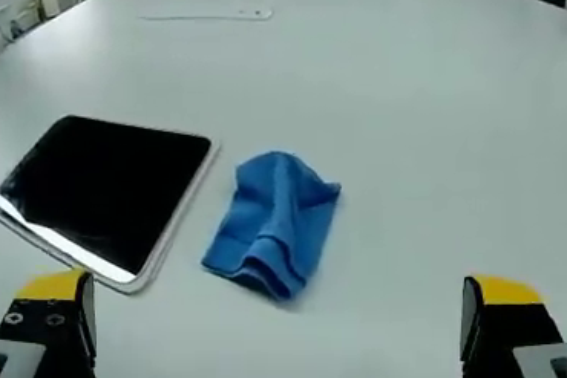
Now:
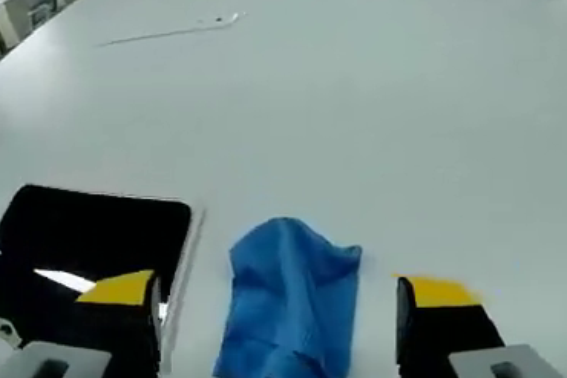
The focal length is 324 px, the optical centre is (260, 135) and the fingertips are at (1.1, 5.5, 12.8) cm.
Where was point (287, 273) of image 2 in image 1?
[277, 187]
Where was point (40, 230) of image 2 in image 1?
[76, 149]
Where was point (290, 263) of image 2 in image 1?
[280, 185]
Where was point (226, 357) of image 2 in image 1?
[215, 248]
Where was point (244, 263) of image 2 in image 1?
[245, 180]
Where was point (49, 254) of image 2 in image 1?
[79, 167]
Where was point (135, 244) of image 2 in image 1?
[158, 165]
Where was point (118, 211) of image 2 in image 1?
[148, 140]
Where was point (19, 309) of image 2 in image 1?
[39, 207]
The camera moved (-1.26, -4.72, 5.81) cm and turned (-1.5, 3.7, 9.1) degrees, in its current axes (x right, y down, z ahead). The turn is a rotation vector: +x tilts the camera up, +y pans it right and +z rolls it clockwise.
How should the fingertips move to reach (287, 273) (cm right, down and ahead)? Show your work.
In image 1: (277, 187)
Lens distortion: too large to triangulate
Depth by eye ≈ 16.8 cm
Right of the camera ≈ 1.5 cm
Down from the camera ≈ 7.7 cm
Offset = (right, down, depth) - fingertips = (1.5, 7.7, 16.8) - (1.1, 5.5, 12.8) = (0.4, 2.2, 4.0) cm
Would the fingertips close on that exact spot? no
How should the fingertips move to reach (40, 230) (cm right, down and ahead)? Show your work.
In image 1: (76, 149)
Lens distortion: too large to triangulate
Depth by eye ≈ 23.7 cm
Right of the camera ≈ -20.2 cm
Down from the camera ≈ 8.7 cm
Offset = (right, down, depth) - fingertips = (-20.2, 8.7, 23.7) - (1.1, 5.5, 12.8) = (-21.3, 3.2, 10.9) cm
Would the fingertips close on that exact spot? no
